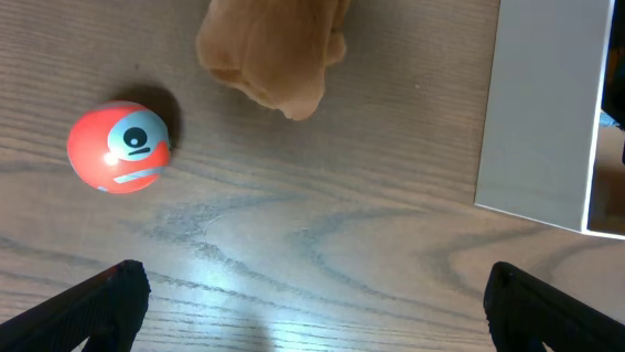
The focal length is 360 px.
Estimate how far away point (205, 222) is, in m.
0.269
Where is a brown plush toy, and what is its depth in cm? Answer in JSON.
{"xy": [270, 41], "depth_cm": 20.0}
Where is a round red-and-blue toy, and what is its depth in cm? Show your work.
Position in the image: (118, 136)
Edge pixels: (119, 102), (119, 192)
Apparent size = 192 - 102 = 90 px
Physical size: about 5.6 cm
Distance from the camera = focal length * physical size / apparent size = 360 * 5.6 / 90 = 22.4 cm
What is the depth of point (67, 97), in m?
0.254
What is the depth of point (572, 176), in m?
0.205
